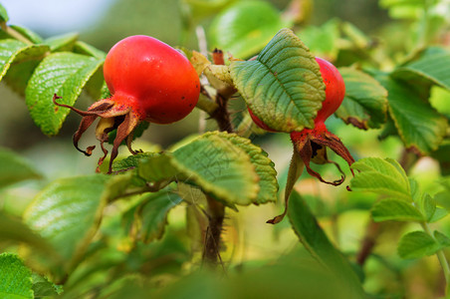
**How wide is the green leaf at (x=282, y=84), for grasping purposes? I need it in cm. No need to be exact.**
around 2 cm

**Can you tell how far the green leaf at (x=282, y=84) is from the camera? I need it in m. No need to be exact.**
around 0.16 m

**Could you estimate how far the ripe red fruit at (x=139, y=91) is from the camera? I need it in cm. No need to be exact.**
around 17 cm

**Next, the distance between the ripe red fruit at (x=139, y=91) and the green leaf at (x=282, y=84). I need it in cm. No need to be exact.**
around 4 cm

